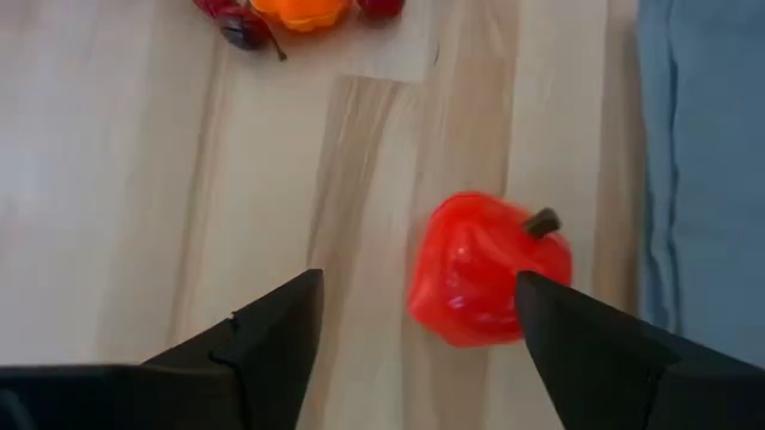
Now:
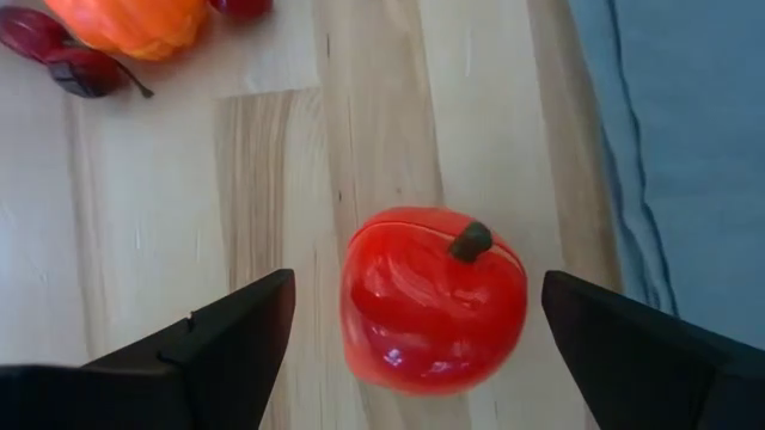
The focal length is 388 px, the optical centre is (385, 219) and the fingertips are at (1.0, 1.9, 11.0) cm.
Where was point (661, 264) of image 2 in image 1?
[675, 290]
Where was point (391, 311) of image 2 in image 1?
[464, 266]
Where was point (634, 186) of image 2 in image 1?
[664, 224]
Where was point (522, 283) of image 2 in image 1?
[571, 266]
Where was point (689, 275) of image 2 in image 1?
[695, 304]
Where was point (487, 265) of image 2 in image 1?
[548, 244]
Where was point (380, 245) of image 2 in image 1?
[465, 215]
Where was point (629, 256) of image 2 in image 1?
[648, 279]
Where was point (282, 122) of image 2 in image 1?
[387, 105]
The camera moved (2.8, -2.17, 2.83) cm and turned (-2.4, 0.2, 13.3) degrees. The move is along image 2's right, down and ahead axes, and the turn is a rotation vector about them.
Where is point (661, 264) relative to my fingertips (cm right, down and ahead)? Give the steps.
Same point in image 1: (675, 290)
Lens distortion: small
With the camera's turn undone = (675, 290) rotated by (2.4, -0.2, -13.3) degrees = (679, 205)
Parallax in y = 205 − 264 = -59 px
Pixels from centre = 205 − 219 = -14 px
Depth = (focal length × move down − pixels from centre × move ahead) / parallax = (388 × (-2.17) − (-14) × 2.83) / (-59) = (-841.96 − (-39.62)) / (-59) = -802.34 / (-59) = 13.6 cm
Right of the camera = (x − centre x) × depth / focal length = (661 − 385) × 13.6 / 388 = 9.7 cm
Down from the camera = (y − centre y) × depth / focal length = (264 − 219) × 13.6 / 388 = 1.6 cm
From the fingertips = (right, down, depth) − fingertips = (9.7, 1.6, 13.6) − (1.0, 1.9, 11.0) = (8.7, -0.3, 2.6) cm
Between the fingers? no
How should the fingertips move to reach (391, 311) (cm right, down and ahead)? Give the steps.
Same point in image 1: (464, 266)
Lens distortion: small
With the camera's turn undone = (464, 266) rotated by (2.4, -0.2, -13.3) degrees = (469, 231)
Parallax in y = 231 − 311 = -80 px
Pixels from centre = 231 − 219 = 12 px
Depth = (focal length × move down − pixels from centre × move ahead) / parallax = (388 × (-2.17) − 12 × 2.83) / (-80) = (-841.96 − 33.96) / (-80) = -875.92 / (-80) = 10.9 cm
Right of the camera = (x − centre x) × depth / focal length = (391 − 385) × 10.9 / 388 = 0.2 cm
Down from the camera = (y − centre y) × depth / focal length = (311 − 219) × 10.9 / 388 = 2.6 cm
From the fingertips = (right, down, depth) − fingertips = (0.2, 2.6, 10.9) − (1.0, 1.9, 11.0) = (-0.8, 0.7, -0.1) cm
Between the fingers? yes
